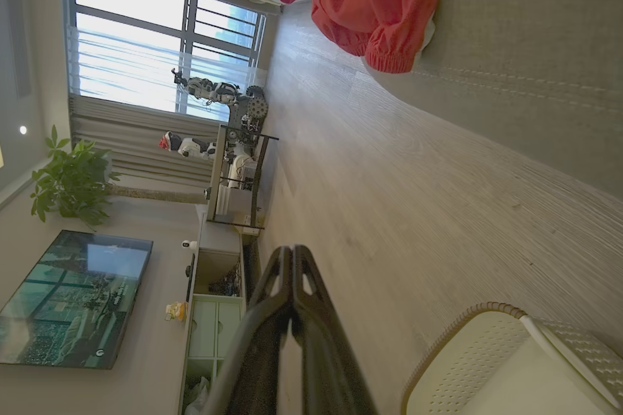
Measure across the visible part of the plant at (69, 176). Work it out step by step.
Real span ~ 77.2 cm
Edges: (34, 171), (111, 184)
Apparent span = sqrt((111 - 34)**2 + (184 - 171)**2) = 78 px
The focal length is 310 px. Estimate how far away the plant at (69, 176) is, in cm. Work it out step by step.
Distance from the camera = focal length * real span / apparent span = 310 * 77.2 / 78 = 306.8 cm
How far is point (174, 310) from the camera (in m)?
2.235
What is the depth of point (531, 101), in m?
0.218
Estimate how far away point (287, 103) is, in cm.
231.4
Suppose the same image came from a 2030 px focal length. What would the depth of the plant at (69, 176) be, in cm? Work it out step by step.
Distance from the camera = focal length * real span / apparent span = 2030 * 77.2 / 78 = 2009.2 cm
